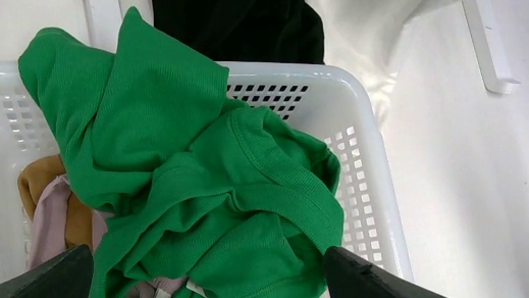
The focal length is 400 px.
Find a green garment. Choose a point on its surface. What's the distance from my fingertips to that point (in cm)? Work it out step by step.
Where the fingertips would meet: at (211, 255), depth ~ 14.9 cm
Green garment: at (218, 192), depth ~ 27.8 cm
Ahead = object depth - fingertip depth = 27.8 - 14.9 = 12.9 cm
Right of the fingertips ~ 0.3 cm
Down from the fingertips ~ -2.7 cm
Distance = sqrt(ahead**2 + right**2 + down**2) = sqrt(12.9**2 + 0.3**2 + (-2.7)**2) = 13.2 cm
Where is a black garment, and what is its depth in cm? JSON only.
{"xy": [231, 6], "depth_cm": 34.3}
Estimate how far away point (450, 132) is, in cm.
51.3
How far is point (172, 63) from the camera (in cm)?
26.8
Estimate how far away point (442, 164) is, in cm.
49.9
